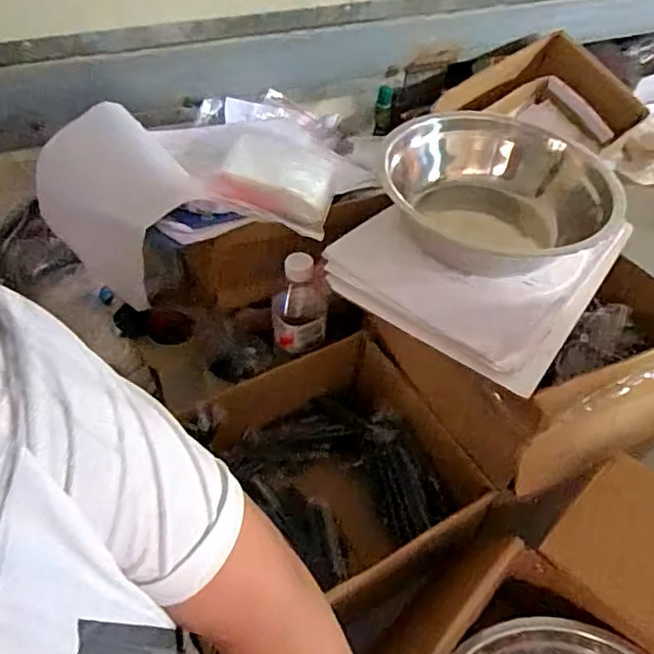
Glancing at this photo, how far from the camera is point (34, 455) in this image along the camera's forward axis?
0.239 metres

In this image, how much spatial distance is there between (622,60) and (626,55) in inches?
0.44

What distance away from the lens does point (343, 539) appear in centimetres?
62.2

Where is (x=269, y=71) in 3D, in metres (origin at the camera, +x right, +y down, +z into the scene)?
(-0.085, -0.377, 0.824)

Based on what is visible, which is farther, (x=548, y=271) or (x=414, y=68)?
(x=414, y=68)

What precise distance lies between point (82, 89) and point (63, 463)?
2.233 ft

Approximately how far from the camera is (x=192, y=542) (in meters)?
0.297

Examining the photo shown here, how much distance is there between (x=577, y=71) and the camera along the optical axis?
89.2 cm

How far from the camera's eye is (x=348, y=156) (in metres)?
0.806

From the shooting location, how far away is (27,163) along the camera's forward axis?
781 mm

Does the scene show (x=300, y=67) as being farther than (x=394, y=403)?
Yes

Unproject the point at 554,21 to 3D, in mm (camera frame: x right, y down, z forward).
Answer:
(375, -504, 918)

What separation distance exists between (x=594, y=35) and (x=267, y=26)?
606mm

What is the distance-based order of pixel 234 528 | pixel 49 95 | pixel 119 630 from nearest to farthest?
pixel 119 630, pixel 234 528, pixel 49 95

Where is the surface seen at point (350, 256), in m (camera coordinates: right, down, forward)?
(0.024, -0.074, 0.583)

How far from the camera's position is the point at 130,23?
27.95 inches

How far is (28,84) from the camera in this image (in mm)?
744

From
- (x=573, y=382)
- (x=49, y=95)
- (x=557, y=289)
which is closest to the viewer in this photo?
(x=573, y=382)

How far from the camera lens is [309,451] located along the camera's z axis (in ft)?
2.230

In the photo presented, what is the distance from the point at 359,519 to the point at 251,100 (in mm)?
610

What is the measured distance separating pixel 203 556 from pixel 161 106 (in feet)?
2.267

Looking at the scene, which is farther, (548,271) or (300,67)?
(300,67)

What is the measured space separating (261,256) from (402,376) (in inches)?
8.55
